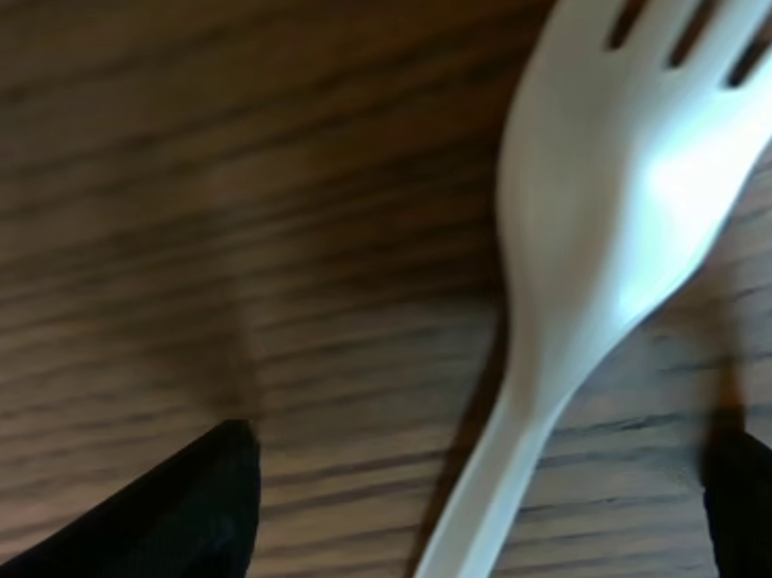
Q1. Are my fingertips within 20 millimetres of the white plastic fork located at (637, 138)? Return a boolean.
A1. False

